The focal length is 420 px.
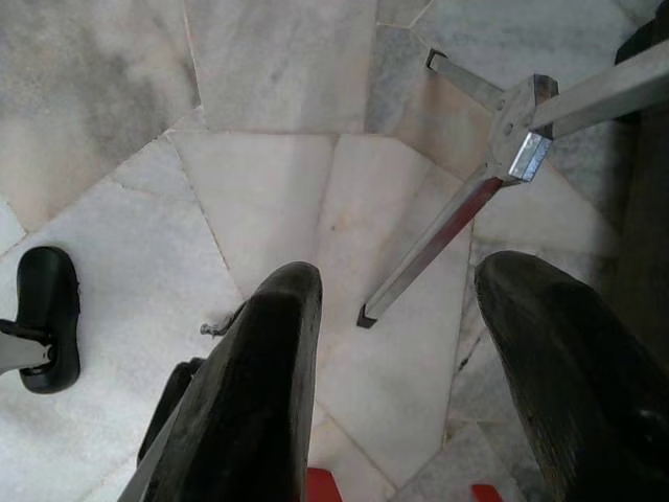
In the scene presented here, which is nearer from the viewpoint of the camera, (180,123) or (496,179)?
(496,179)

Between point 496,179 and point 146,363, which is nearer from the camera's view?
point 496,179

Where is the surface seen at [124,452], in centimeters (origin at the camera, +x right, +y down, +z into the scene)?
(-30.2, 29.0, 60.1)

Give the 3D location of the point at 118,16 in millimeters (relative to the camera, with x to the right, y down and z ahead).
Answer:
(-303, -324, 583)

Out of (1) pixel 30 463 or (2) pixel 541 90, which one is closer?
(2) pixel 541 90

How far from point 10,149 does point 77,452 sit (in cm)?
42.8

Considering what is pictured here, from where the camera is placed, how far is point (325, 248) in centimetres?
63.4

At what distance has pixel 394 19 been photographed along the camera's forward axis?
63.5 centimetres

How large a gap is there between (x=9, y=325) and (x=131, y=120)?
303mm

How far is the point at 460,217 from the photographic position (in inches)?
15.75

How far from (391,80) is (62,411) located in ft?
2.206

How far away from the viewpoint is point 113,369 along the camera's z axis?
59.6 centimetres

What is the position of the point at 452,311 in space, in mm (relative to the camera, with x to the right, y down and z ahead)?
(182, 98, 667)

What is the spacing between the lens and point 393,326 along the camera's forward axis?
653 millimetres

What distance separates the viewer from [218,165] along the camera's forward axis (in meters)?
0.607

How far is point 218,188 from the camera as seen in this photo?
60.8 cm

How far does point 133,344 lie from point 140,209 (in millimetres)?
192

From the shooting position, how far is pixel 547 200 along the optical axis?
27.12 inches

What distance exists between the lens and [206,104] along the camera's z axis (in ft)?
1.973

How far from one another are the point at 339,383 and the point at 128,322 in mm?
319

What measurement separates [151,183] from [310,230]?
236 millimetres
